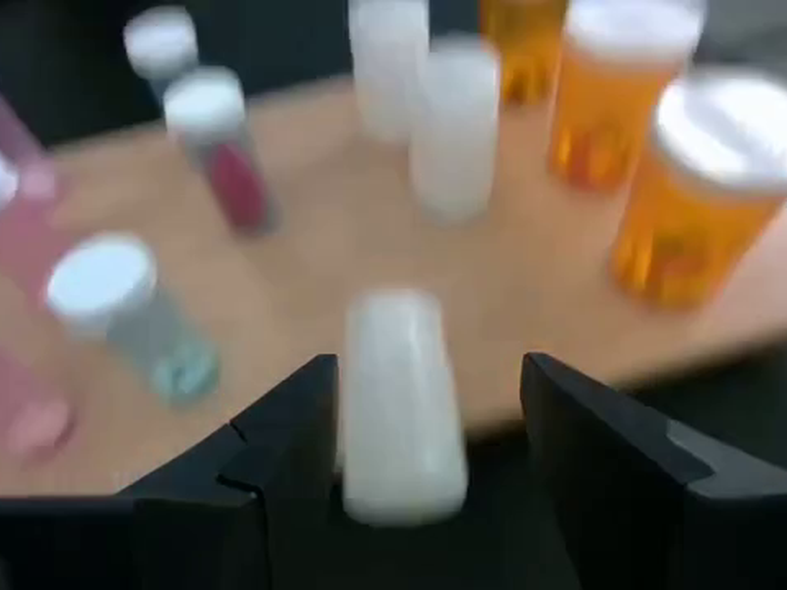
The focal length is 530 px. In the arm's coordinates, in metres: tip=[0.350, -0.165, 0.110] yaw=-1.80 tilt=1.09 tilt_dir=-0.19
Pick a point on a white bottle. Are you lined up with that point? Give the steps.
White bottle: at (399, 407)
Where the gripper would land if lowered vertically: (441, 457)
Offset right in the image ~ -0.011 m
Offset up in the image ~ 0.013 m
Image right, in the arm's axes = (cos(yaw), sin(yaw)) = (cos(-1.80), sin(-1.80)) = (-0.227, -0.974)
Image up, in the arm's axes = (-sin(yaw), cos(yaw)) = (0.974, -0.227)
Move = offset right * image right + offset up * image up = -0.011 * (-0.227, -0.974) + 0.013 * (0.974, -0.227) = (0.015, 0.008) m
Target = tip + move = (0.350, -0.165) + (0.015, 0.008) = (0.365, -0.157) m
Distance to move = sqrt(0.015**2 + 0.008**2) = 0.017 m
Lined up (within 0.02 m)? 0.017 < 0.02, so yes
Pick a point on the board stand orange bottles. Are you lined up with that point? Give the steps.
Board stand orange bottles: at (715, 186)
Where the gripper would land if lowered vertically: (441, 457)
Offset right in the image ~ 0.074 m
Offset up in the image ~ 0.055 m
Image right, in the arm's axes = (cos(yaw), sin(yaw)) = (cos(-1.80), sin(-1.80)) = (-0.227, -0.974)
Image up, in the arm's axes = (-sin(yaw), cos(yaw)) = (0.974, -0.227)
Move = offset right * image right + offset up * image up = 0.074 * (-0.227, -0.974) + 0.055 * (0.974, -0.227) = (0.037, -0.085) m
Target = tip + move = (0.350, -0.165) + (0.037, -0.085) = (0.387, -0.250) m
Distance to move = sqrt(0.037**2 + (-0.085)**2) = 0.093 m
Lined up (within 0.02 m)? 0.093 >= 0.02, so no
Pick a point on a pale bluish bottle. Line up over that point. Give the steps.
Pale bluish bottle: at (133, 312)
Where the gripper would land if lowered vertically: (441, 457)
Offset right in the image ~ -0.080 m
Offset up in the image ~ 0.030 m
Image right, in the arm's axes = (cos(yaw), sin(yaw)) = (cos(-1.80), sin(-1.80)) = (-0.227, -0.974)
Image up, in the arm's axes = (-sin(yaw), cos(yaw)) = (0.974, -0.227)
Move = offset right * image right + offset up * image up = -0.080 * (-0.227, -0.974) + 0.030 * (0.974, -0.227) = (0.047, 0.071) m
Target = tip + move = (0.350, -0.165) + (0.047, 0.071) = (0.397, -0.094) m
Distance to move = sqrt(0.047**2 + 0.071**2) = 0.085 m
Lined up before the move (within 0.02 m)? 0.085 >= 0.02, so no
